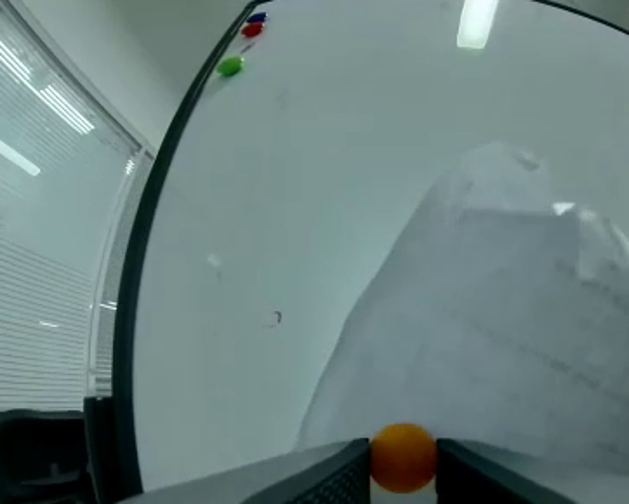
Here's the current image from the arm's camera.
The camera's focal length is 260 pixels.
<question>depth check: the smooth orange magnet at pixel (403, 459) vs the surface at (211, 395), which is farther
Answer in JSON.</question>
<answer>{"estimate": "surface at (211, 395)"}</answer>
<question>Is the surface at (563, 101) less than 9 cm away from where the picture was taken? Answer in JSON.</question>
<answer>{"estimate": false}</answer>
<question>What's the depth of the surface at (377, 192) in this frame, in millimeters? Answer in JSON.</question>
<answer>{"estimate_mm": 154}</answer>
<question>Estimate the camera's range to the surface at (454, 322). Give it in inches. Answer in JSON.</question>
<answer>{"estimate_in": 4.2}</answer>
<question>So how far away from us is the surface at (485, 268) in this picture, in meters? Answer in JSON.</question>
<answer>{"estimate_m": 0.113}</answer>
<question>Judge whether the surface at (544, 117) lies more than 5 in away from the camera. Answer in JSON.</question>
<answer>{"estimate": true}</answer>
